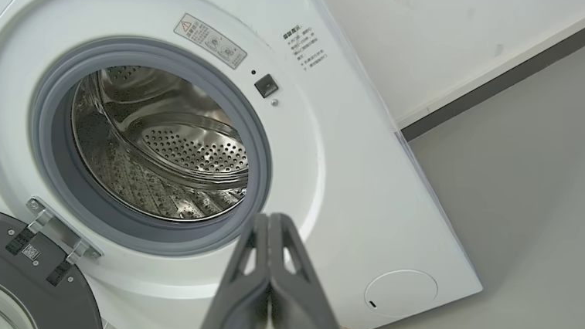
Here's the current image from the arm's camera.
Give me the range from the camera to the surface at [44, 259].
53.8 centimeters
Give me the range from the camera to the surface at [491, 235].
71.8 centimeters
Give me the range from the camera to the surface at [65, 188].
55.4 centimeters
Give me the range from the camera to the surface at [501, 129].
94.0 centimeters
